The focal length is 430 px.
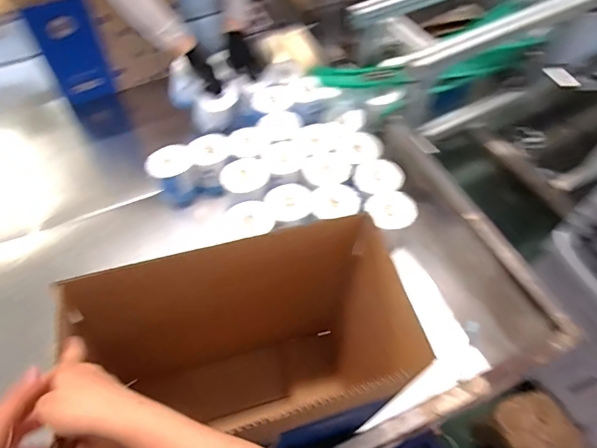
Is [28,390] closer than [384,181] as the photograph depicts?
Yes

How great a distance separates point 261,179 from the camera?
103.9cm

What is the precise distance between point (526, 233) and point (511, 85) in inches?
43.71

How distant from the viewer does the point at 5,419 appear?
16.10 inches

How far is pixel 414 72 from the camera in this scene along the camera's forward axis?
1.14 metres

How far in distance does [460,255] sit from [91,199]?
945mm

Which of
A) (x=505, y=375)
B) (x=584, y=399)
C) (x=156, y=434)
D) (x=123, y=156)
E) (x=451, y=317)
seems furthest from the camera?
(x=584, y=399)

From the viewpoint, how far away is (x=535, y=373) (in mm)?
1408

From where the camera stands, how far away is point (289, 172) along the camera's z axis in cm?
105.9

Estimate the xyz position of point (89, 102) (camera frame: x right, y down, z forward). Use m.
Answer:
(-0.681, -0.396, 1.386)

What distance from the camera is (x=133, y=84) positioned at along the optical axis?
136.5cm

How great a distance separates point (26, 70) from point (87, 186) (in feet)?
1.99

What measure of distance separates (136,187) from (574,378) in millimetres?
1363

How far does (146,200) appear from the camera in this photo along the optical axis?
3.738ft

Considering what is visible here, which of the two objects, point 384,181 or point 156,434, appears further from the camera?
point 384,181

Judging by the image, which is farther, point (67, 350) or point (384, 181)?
point (384, 181)

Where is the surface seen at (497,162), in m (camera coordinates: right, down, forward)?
(1.013, -0.310, 2.294)

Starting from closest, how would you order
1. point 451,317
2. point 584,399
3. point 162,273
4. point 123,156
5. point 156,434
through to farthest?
point 156,434 < point 162,273 < point 451,317 < point 123,156 < point 584,399

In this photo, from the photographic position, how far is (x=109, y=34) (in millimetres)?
1176

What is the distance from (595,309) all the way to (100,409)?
127.9 centimetres

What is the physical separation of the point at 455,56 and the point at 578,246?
0.58 m

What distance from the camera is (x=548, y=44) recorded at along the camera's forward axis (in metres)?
1.36

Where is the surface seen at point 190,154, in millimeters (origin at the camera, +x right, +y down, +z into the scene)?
(-266, -171, 1053)
